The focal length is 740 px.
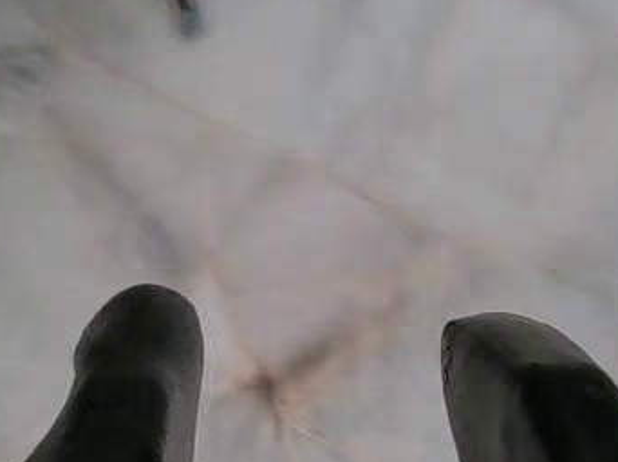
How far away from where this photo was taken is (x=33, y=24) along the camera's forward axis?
871 mm

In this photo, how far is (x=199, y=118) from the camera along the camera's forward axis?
0.812 m

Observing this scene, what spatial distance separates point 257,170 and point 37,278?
0.882 ft

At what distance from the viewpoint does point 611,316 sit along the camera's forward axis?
68.5 centimetres

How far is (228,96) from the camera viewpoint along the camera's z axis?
32.08 inches

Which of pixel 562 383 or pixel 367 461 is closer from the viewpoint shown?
pixel 562 383

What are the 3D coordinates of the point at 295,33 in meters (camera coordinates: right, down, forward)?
(-0.015, -0.212, 0.825)

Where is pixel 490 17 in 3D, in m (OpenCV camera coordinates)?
(0.191, -0.223, 0.812)

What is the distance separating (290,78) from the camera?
81.2 cm

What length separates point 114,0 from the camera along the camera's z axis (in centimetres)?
86.0

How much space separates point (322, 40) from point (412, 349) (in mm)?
348

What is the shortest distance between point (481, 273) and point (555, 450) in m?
0.662

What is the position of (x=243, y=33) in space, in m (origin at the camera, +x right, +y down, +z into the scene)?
(-0.072, -0.215, 0.831)

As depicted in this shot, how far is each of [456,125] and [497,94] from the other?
0.055 metres

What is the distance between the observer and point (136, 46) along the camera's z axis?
84.2 centimetres

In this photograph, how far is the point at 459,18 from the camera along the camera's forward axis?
81.3 cm

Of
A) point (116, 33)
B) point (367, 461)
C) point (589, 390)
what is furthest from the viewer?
point (116, 33)

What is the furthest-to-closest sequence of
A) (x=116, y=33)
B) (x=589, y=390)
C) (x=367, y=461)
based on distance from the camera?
(x=116, y=33)
(x=367, y=461)
(x=589, y=390)

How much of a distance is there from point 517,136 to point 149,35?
41.4cm

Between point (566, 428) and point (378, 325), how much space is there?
25.64 inches

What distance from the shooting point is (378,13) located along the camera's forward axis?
32.35 inches
